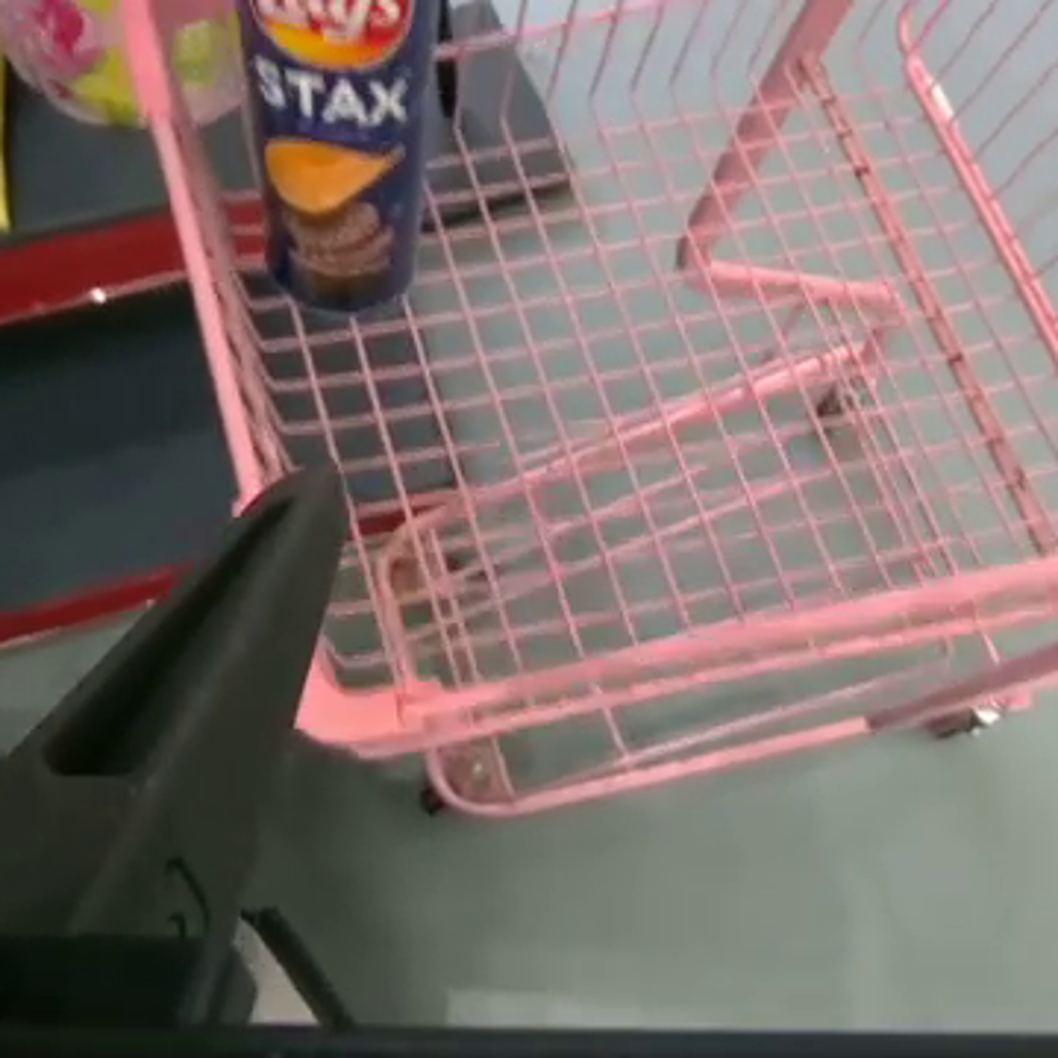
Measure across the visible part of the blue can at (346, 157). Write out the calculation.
Physical size ≈ 5.9 cm
Edges: (260, 157), (424, 157)
Size in the image = 424 - 260 = 164 px
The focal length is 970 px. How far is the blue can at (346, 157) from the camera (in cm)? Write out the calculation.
Depth = focal length · physical size / size in the image = 970 · 5.9 / 164 = 34.9 cm
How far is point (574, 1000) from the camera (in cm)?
92.0
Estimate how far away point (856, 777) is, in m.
0.998
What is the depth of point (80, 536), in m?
0.897
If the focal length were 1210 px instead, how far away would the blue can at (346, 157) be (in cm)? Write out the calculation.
Depth = focal length · physical size / size in the image = 1210 · 5.9 / 164 = 43.5 cm
